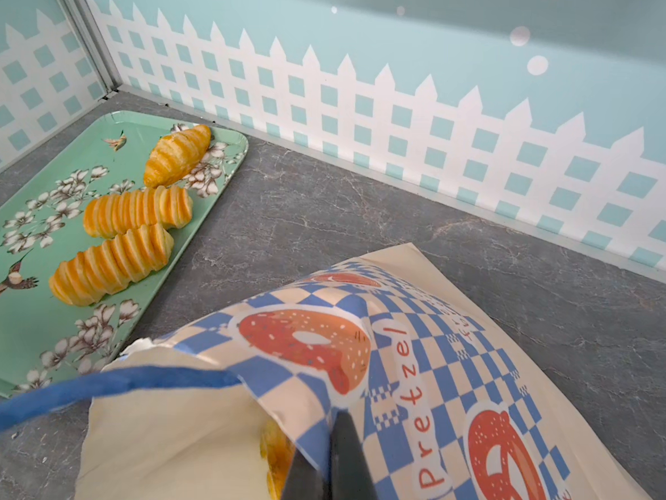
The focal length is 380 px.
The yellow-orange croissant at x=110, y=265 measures 6.0 cm across.
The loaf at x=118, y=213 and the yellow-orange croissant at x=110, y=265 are 8.2 cm apart.
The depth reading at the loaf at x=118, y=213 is 52.0 cm.
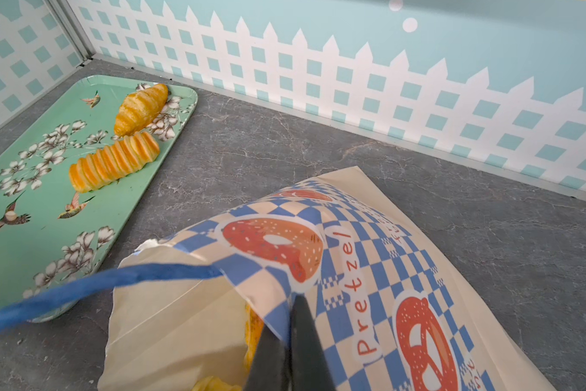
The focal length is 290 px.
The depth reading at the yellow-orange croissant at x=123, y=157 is 50.1 cm.
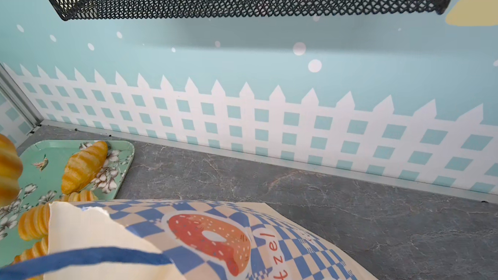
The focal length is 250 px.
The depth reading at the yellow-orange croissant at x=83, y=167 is 54.2 cm.
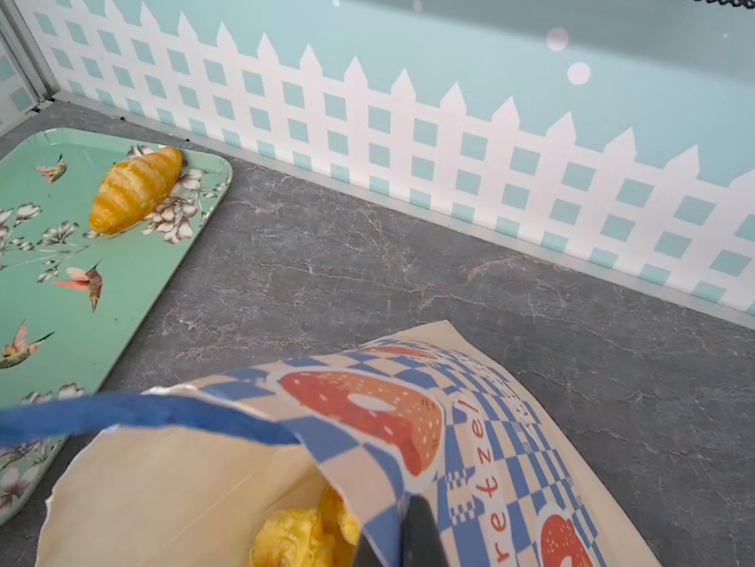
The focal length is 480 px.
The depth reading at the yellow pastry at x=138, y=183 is 57.5 cm.
